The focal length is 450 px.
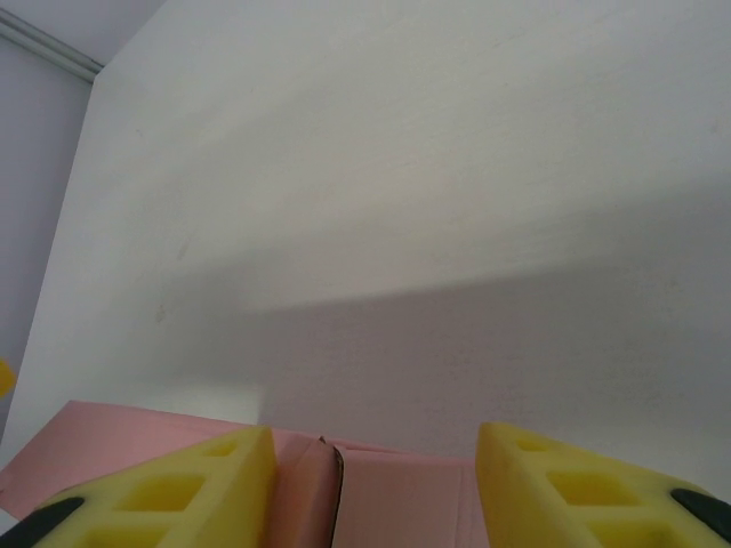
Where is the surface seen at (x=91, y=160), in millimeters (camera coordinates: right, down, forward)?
(-376, -154, 602)

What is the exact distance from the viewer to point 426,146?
0.22 m

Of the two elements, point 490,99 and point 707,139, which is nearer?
point 707,139

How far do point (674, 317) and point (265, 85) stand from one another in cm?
31.4

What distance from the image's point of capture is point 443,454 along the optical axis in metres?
0.18

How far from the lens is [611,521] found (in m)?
0.06

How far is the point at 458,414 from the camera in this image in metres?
0.18

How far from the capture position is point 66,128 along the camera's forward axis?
2.223 feet

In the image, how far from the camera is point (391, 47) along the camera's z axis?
0.855 ft

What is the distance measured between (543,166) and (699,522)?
14.9cm

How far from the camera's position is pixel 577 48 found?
0.18m

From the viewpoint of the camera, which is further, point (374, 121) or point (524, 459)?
point (374, 121)

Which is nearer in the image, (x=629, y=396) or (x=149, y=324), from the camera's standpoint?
(x=629, y=396)

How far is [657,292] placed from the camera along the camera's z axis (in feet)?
0.47

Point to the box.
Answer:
(394, 498)

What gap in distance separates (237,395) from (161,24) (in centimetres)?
51.3

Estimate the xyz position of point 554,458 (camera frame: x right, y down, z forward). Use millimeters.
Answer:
(31, 31, 74)

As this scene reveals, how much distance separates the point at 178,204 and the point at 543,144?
1.034ft
